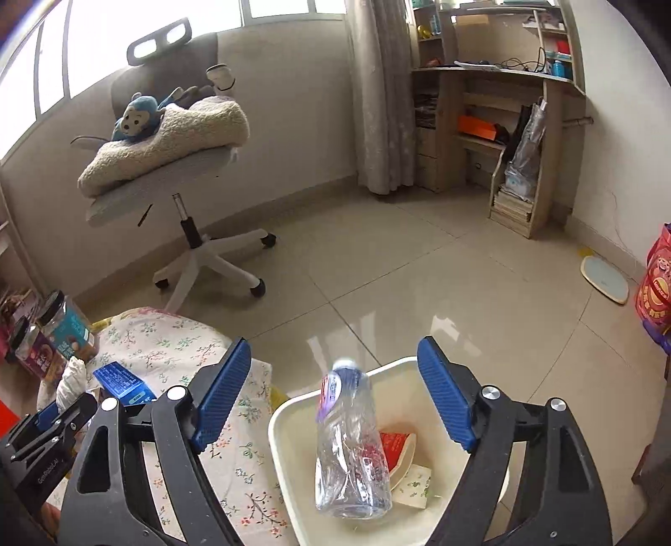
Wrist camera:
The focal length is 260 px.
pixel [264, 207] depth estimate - 1.312 m
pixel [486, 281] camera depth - 0.760 m
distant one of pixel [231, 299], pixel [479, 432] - pixel [231, 299]
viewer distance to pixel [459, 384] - 0.080 m
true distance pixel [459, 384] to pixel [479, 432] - 0.022 m
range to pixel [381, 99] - 0.980 m
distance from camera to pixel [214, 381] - 0.081 m
